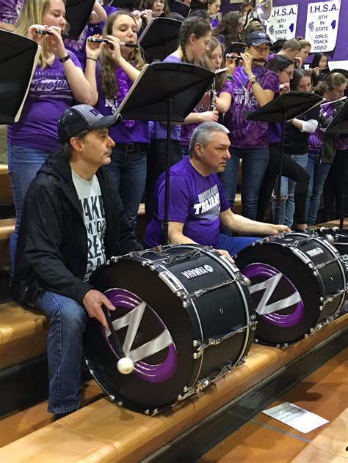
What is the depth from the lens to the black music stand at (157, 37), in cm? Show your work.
Opposite edges: (160, 17), (160, 61)
Actual size across the line of sight ≈ 29.6 cm
Apparent size = 61 − 17 = 44 px
Focal length ≈ 530 px
Depth = focal length × actual size ÷ apparent size = 530 × 29.6 ÷ 44 = 356.5 cm
